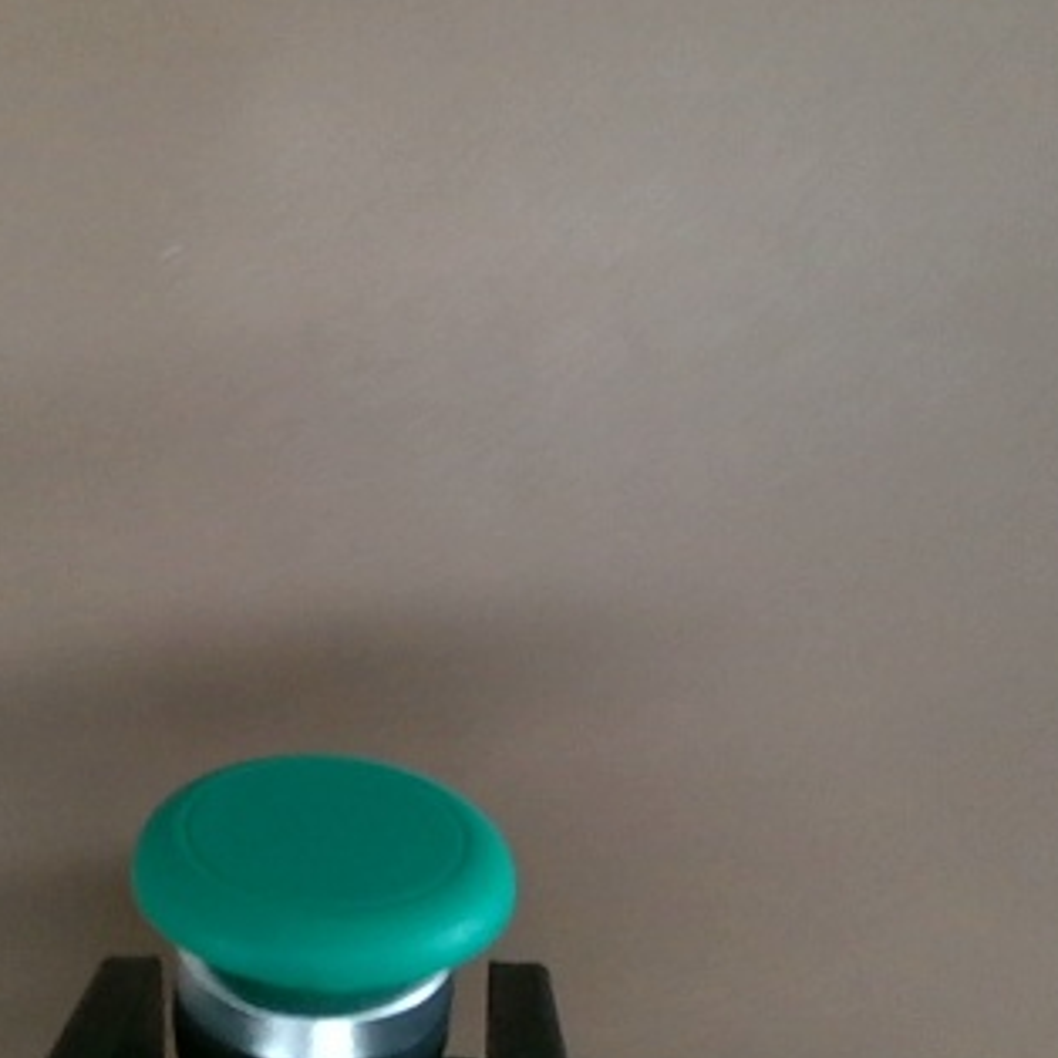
the green-capped button, width
(A) 0.038 metres (B) 0.057 metres
(A) 0.038 metres
